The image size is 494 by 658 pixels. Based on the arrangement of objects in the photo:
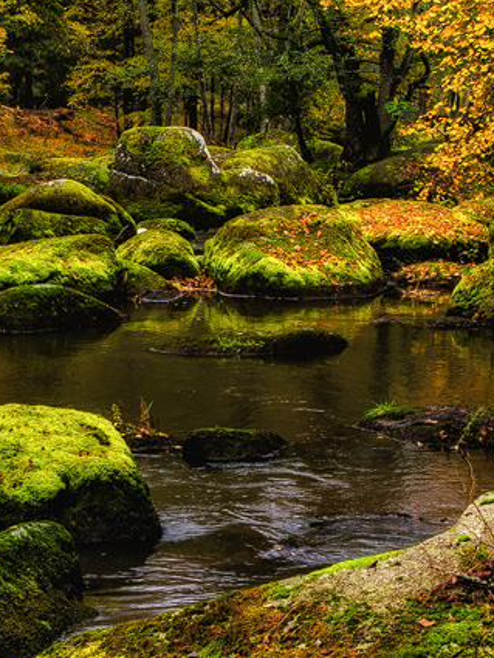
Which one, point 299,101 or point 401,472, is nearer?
point 401,472

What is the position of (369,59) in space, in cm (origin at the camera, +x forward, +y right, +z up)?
(3003, 341, 757)

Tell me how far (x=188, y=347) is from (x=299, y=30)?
1698cm

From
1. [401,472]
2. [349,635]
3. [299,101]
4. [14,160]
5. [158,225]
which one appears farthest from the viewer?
[14,160]

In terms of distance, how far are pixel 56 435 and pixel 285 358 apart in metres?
7.48

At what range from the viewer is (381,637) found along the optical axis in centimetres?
345

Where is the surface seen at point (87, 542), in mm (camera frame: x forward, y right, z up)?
(7297, -1204, -1612)

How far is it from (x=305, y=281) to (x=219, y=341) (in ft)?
19.5

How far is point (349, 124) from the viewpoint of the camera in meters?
31.2

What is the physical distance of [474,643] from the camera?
3.38 meters

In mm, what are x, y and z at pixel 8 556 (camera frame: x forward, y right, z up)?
(5786, -1440, -1371)

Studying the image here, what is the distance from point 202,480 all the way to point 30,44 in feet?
127

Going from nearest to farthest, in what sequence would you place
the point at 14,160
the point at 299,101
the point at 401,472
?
1. the point at 401,472
2. the point at 299,101
3. the point at 14,160

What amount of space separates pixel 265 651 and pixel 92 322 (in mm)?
13972

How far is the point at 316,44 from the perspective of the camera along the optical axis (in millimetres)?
30585

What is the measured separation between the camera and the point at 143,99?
46982 millimetres

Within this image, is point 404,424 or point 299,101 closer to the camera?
point 404,424

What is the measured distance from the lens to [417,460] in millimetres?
10074

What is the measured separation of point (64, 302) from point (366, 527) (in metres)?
9.97

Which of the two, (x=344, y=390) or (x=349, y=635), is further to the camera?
(x=344, y=390)

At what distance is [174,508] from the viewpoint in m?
8.33

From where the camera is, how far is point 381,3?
2264cm

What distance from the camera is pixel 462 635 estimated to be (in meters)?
3.41
